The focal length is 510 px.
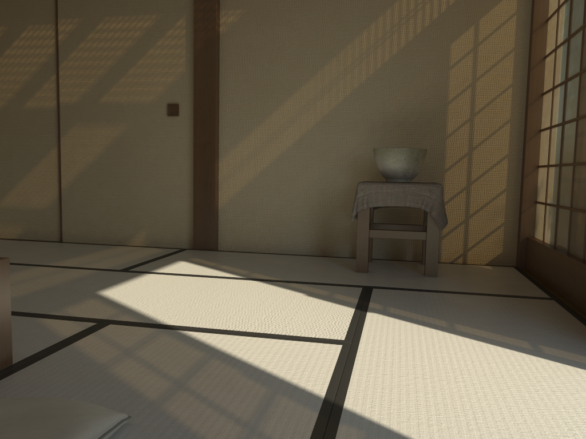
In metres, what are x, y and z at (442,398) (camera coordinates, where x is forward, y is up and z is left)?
(1.46, -0.52, -0.43)

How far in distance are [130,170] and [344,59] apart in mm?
1999

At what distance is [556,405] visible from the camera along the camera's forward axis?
1427 millimetres

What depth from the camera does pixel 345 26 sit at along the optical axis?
3.84 meters

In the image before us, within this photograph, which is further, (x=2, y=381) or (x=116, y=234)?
(x=116, y=234)

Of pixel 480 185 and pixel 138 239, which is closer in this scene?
pixel 480 185

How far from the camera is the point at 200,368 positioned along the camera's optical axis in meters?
1.64

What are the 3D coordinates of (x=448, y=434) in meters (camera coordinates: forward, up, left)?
(1.26, -0.53, -0.38)

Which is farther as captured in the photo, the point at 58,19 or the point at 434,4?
the point at 58,19

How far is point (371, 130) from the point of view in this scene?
3866 millimetres

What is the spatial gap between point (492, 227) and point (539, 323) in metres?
1.61

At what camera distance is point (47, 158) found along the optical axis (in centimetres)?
450

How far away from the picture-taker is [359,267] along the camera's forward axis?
3316 millimetres

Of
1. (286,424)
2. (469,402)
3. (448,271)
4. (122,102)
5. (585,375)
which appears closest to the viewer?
(286,424)

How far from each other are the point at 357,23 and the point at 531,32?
122 cm

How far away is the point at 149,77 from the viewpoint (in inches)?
166

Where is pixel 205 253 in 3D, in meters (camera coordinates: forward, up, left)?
(3.97, -0.27, 0.68)

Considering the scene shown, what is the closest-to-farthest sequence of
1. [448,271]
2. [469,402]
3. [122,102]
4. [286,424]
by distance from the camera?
[286,424] < [469,402] < [448,271] < [122,102]

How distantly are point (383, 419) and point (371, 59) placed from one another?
10.0 feet

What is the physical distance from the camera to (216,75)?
13.2 feet

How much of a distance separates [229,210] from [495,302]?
2.26m

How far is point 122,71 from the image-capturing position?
14.0 ft

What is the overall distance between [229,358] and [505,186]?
2738 mm
